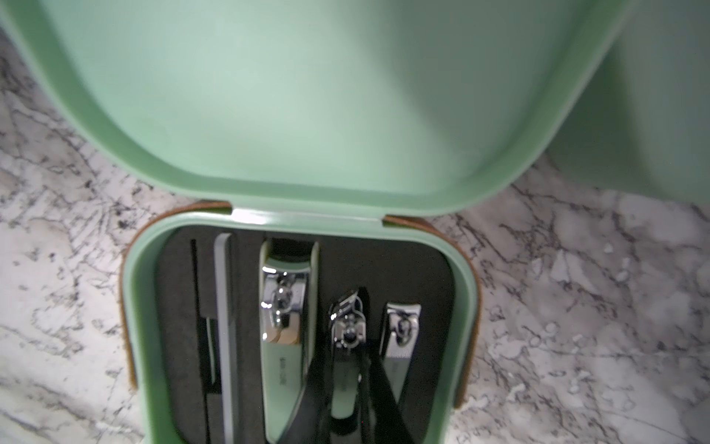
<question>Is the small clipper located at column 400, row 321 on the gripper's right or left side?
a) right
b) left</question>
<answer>a)</answer>
